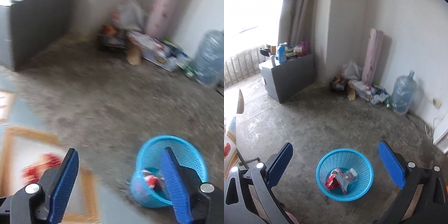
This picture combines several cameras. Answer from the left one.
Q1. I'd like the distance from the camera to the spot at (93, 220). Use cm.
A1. 20.1 cm

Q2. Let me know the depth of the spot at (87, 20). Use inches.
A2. 49.0 in

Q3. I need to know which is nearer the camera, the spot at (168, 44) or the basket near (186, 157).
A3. The basket near (186, 157)

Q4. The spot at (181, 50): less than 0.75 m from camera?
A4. No

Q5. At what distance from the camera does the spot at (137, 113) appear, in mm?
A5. 990 mm

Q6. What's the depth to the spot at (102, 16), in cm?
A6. 129.4 cm

